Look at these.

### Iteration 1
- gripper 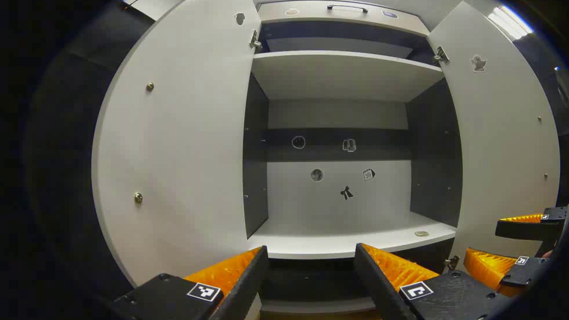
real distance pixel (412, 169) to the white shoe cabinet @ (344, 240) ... 14.2 inches.

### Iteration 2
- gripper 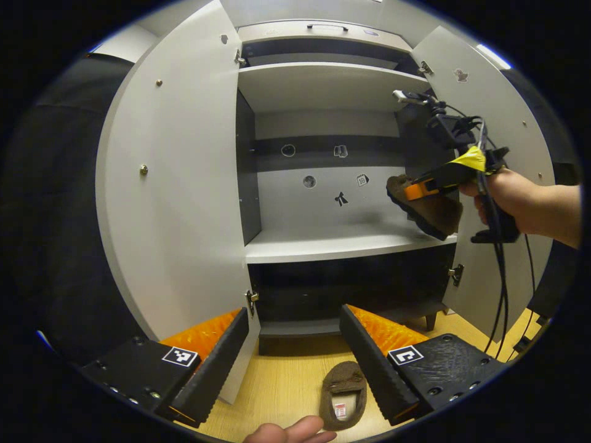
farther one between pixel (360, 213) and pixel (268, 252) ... Pixel (360, 213).
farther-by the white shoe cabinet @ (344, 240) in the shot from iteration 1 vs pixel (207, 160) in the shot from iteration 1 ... 3.6 inches.

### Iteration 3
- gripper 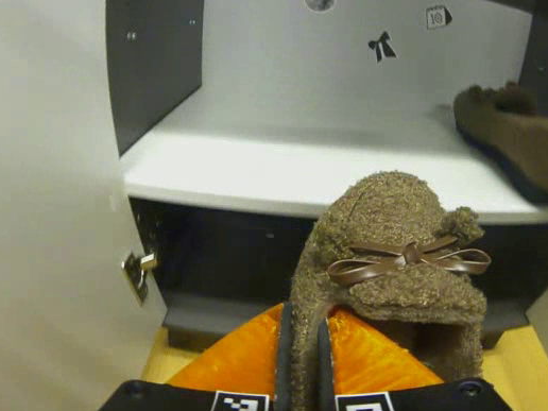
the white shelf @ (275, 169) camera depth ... 11.1 inches.

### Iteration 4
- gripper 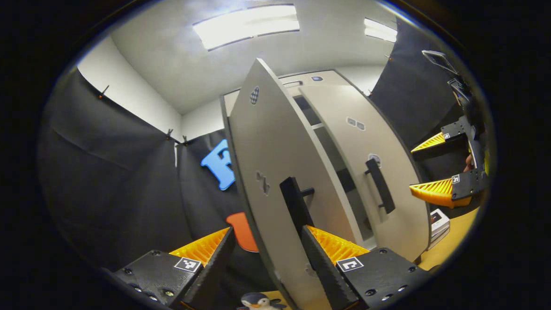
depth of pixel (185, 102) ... 58.4 inches.
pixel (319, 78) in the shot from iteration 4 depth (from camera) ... 20.8 inches.
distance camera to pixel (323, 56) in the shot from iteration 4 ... 60.3 inches.
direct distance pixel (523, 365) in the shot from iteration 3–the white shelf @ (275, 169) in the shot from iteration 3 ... 18.8 inches.
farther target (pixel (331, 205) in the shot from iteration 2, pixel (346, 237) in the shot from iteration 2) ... Pixel (331, 205) in the shot from iteration 2.
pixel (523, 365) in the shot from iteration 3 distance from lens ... 13.6 inches.
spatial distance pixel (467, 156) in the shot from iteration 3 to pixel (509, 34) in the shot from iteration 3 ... 9.6 inches.
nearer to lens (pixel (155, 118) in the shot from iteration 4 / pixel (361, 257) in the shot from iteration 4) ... Pixel (361, 257) in the shot from iteration 4.
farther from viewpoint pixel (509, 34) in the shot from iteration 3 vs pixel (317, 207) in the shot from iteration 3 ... Pixel (509, 34) in the shot from iteration 3.
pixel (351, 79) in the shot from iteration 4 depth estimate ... 61.6 inches.
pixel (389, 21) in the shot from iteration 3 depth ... 14.0 inches.
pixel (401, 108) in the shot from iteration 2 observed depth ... 18.0 inches.
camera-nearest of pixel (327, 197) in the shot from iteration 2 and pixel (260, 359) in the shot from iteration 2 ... Pixel (260, 359) in the shot from iteration 2.
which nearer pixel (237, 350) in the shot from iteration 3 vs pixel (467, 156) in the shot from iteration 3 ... Pixel (237, 350) in the shot from iteration 3.
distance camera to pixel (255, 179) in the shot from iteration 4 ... 12.6 inches.
